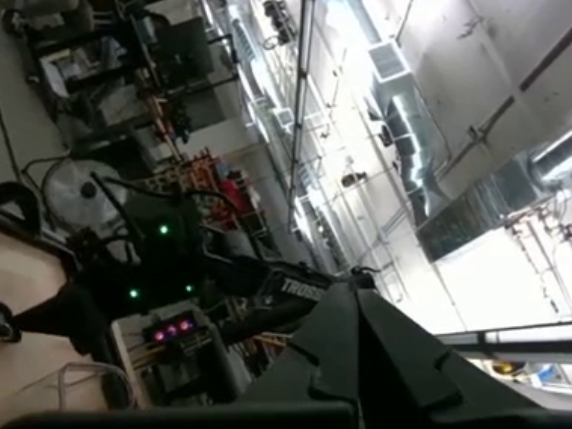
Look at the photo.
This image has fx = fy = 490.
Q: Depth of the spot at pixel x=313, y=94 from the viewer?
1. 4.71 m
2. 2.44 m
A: 1.
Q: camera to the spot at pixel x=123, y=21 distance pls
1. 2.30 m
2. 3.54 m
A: 2.
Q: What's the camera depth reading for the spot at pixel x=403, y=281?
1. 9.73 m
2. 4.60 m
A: 2.
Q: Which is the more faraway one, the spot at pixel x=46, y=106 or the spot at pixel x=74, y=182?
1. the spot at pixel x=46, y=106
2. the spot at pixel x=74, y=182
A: 1.
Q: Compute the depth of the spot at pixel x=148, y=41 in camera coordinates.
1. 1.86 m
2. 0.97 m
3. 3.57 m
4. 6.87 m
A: 3.
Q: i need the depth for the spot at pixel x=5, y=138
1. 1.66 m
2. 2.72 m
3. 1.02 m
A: 2.
